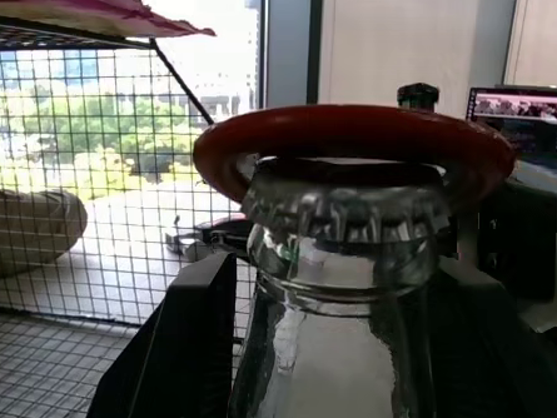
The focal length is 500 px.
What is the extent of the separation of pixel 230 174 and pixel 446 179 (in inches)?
1.30

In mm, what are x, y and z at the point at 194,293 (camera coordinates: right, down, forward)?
(-13, 13, 78)

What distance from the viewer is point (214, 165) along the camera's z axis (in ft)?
0.250

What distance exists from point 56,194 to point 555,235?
473 mm

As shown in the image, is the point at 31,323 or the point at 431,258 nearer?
the point at 431,258

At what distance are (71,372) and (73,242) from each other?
0.747 feet

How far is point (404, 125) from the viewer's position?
6.3cm

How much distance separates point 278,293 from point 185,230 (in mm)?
472

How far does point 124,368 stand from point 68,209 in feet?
1.569

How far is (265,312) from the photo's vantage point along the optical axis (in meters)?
0.082

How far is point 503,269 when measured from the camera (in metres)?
0.146

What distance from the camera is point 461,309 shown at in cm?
7.6

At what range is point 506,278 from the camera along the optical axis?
14.6 centimetres

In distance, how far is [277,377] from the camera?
0.084m

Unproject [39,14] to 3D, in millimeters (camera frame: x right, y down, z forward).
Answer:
(-95, -78, 199)

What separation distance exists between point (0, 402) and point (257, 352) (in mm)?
266

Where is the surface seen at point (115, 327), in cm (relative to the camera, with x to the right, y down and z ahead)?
(-12.3, 9.0, 37.1)

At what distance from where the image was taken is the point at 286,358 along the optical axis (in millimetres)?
83

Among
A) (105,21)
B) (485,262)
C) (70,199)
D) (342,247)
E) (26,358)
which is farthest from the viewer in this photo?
(70,199)

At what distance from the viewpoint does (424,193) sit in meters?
0.071

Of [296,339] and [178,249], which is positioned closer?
[296,339]

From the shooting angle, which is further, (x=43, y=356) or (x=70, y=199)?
(x=70, y=199)

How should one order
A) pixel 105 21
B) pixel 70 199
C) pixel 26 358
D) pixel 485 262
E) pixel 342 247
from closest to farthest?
pixel 342 247 → pixel 485 262 → pixel 105 21 → pixel 26 358 → pixel 70 199
